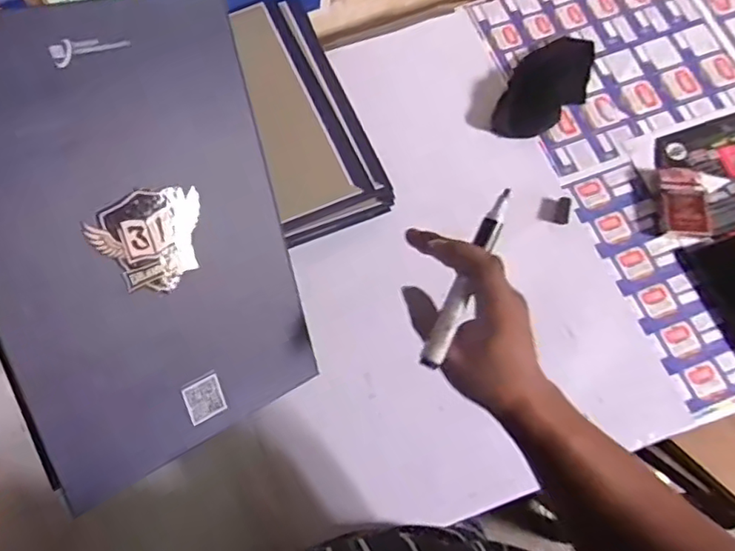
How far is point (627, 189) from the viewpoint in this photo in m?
0.779

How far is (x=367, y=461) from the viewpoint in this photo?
2.103 ft

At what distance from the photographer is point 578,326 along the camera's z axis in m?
0.722

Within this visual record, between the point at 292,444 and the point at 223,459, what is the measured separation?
0.075 m

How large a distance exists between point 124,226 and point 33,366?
0.103 meters

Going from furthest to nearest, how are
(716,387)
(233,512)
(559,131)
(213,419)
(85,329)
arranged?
1. (559,131)
2. (716,387)
3. (233,512)
4. (213,419)
5. (85,329)

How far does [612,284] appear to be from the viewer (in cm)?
73.8

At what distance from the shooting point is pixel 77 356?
35.5 cm

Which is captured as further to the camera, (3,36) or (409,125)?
(409,125)

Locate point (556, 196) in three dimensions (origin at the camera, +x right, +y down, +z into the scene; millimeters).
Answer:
(225, -96, 760)

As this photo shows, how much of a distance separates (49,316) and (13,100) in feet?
0.438

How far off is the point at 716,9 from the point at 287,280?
783mm

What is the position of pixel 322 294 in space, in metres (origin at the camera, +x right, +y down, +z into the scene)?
(-0.053, 0.022, 0.664)

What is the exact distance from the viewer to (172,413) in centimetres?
39.6

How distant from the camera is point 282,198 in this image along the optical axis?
701mm

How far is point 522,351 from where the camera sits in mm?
436

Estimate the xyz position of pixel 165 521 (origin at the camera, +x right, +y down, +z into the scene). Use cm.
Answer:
(-21.1, 25.7, 58.8)

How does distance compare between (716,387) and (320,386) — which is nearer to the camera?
(320,386)

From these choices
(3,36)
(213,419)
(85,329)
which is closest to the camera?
(3,36)

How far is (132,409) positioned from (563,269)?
1.748 feet

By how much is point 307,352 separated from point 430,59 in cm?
50.6

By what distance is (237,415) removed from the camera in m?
0.424
